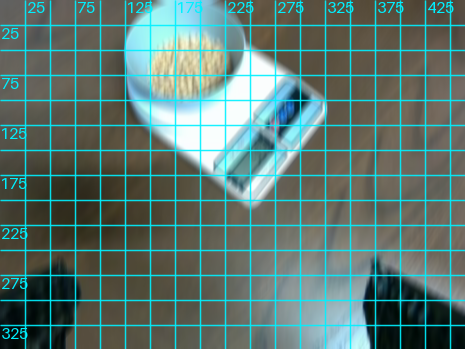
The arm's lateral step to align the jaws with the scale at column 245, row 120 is 2.5 centimetres right.
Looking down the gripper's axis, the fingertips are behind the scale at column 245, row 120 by 27.2 centimetres.
